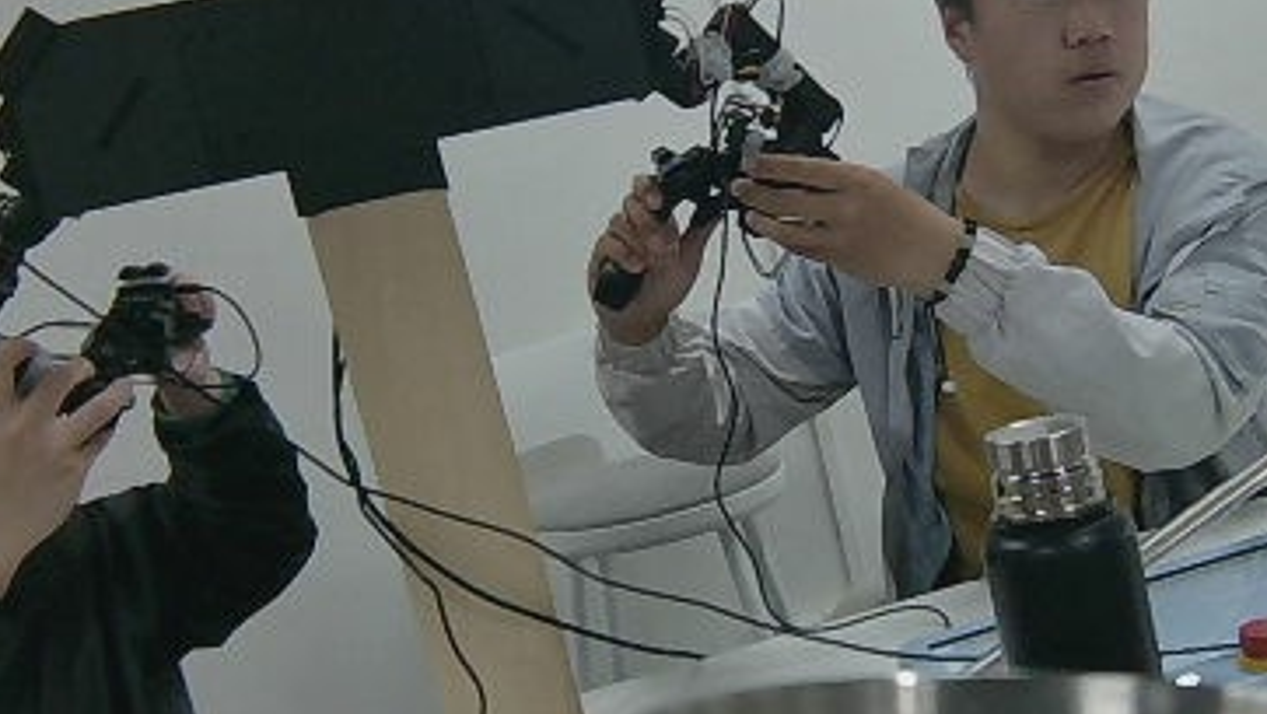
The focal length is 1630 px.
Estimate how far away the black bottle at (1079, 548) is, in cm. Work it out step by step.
Real size ≈ 6.8 cm
Edge pixels: (984, 567), (1136, 538)
Size in the image = √((1136 − 984)² + (567 − 538)²) = 155 px
Distance from the camera = focal length × real size ÷ size in the image = 1630 × 6.8 ÷ 155 = 71.5 cm
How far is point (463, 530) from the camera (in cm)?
110.4
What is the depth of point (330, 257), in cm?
107.4
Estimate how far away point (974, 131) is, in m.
1.503
